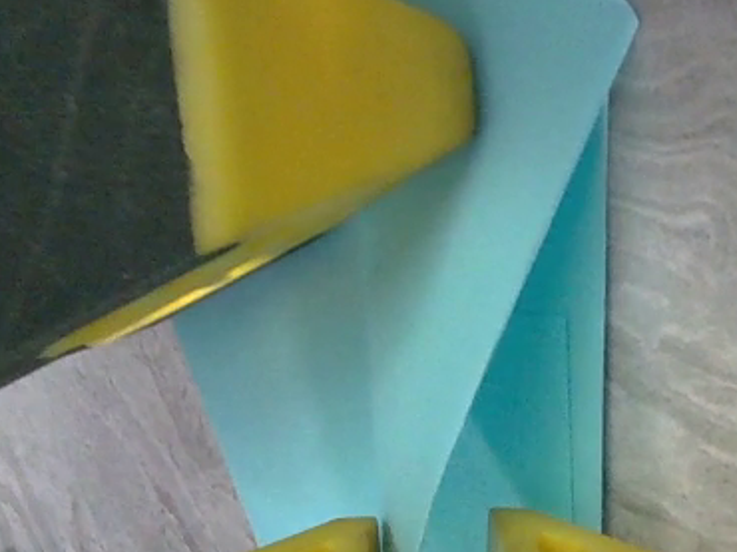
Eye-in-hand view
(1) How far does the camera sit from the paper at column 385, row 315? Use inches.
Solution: 4.6 in
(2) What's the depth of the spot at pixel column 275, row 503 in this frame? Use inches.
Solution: 5.9 in
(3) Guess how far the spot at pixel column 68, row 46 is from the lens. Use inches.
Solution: 3.1 in
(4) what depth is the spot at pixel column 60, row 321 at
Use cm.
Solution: 8.2 cm
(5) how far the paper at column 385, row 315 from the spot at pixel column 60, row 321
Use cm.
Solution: 4.9 cm
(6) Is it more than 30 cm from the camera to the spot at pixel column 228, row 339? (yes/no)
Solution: no
